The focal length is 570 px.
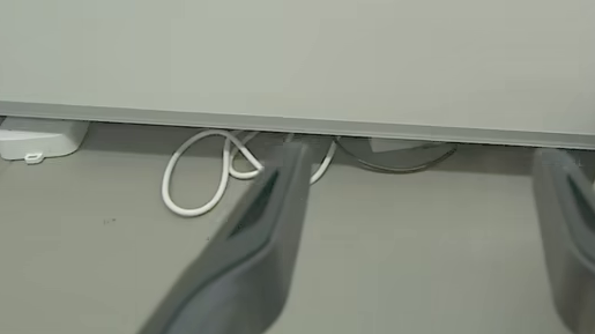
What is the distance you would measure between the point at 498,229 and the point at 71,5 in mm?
520

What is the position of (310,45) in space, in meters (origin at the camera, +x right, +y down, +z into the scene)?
(0.013, -0.129, 0.609)

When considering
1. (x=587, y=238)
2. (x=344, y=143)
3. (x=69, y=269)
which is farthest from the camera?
(x=344, y=143)

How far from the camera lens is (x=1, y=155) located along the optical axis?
2.690 ft

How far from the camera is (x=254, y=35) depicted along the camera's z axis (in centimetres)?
62.0

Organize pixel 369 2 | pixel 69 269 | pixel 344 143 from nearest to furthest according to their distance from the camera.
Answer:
1. pixel 369 2
2. pixel 69 269
3. pixel 344 143

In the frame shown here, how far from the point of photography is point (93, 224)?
693mm

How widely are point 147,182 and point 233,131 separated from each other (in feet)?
0.402

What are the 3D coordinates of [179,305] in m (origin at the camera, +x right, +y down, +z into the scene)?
(-0.015, 0.018, 0.078)

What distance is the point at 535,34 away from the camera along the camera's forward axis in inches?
21.02

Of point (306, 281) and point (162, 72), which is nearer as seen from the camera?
point (306, 281)

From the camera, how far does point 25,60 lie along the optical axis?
2.361 ft

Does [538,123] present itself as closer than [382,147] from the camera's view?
Yes

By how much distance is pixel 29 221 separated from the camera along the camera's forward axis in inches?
27.92

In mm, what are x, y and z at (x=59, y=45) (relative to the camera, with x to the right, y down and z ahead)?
(-261, -137, 694)

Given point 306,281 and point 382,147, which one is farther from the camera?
point 382,147

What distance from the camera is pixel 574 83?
55.5 centimetres

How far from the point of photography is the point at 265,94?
26.22 inches

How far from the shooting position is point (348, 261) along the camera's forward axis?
60.1 centimetres

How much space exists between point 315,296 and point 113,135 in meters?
0.403

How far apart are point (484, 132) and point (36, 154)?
1.852 feet

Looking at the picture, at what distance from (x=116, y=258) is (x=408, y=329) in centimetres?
31.5

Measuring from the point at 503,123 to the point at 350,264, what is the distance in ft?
0.753
